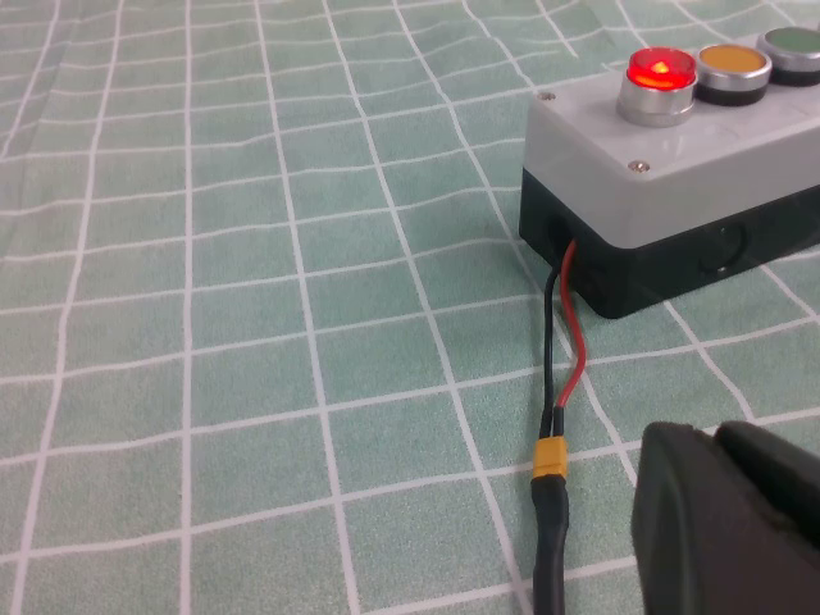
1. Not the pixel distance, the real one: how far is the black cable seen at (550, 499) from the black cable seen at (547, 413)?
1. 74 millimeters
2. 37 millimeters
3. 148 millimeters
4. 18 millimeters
2.
